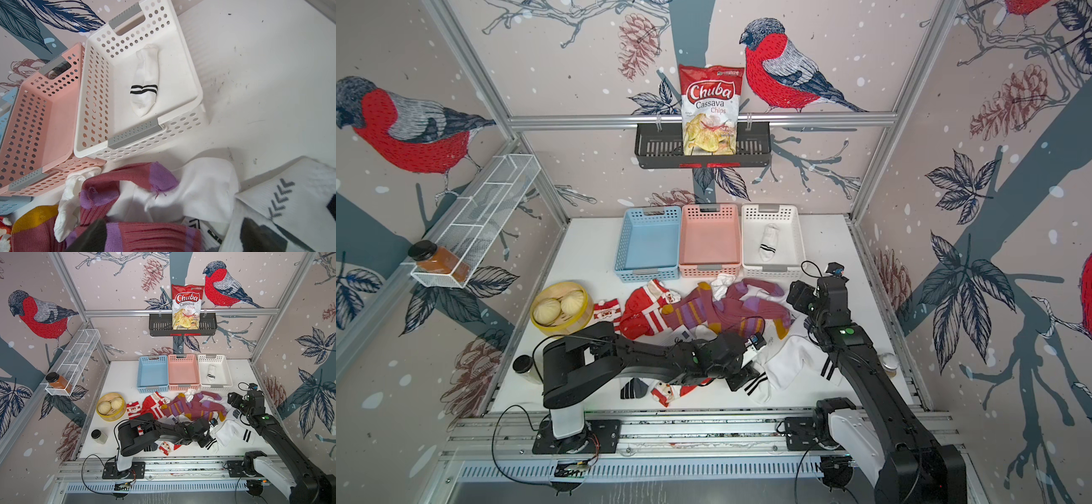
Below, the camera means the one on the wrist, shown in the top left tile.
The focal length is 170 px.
<question>What side-to-side motion aligns the claw with the maroon sock near [146, 244]?</question>
<answer>0.031 metres to the left</answer>
<question>In the wrist camera's image, what's the vertical gap between the maroon sock near [146, 244] and the gripper's pointing direction?</question>
<answer>0.113 metres down</answer>
